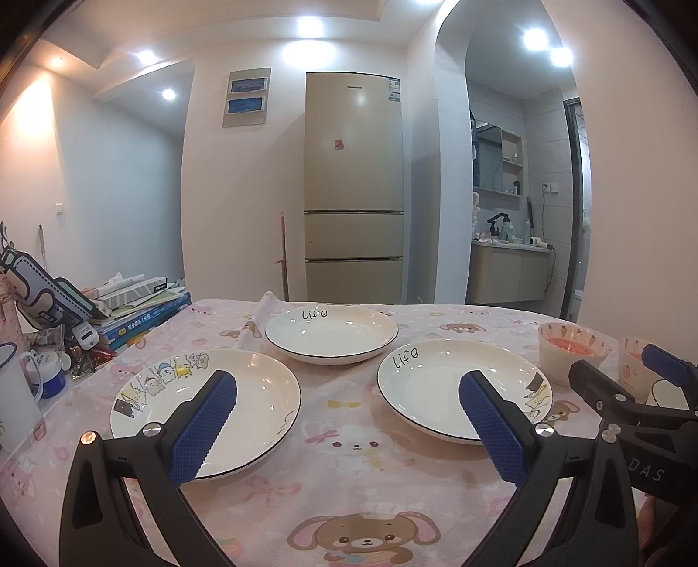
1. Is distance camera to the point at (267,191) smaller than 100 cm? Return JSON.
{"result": false}
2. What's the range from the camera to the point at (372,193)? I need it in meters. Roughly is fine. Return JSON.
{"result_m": 1.30}
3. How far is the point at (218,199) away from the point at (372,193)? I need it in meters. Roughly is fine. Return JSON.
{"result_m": 1.08}
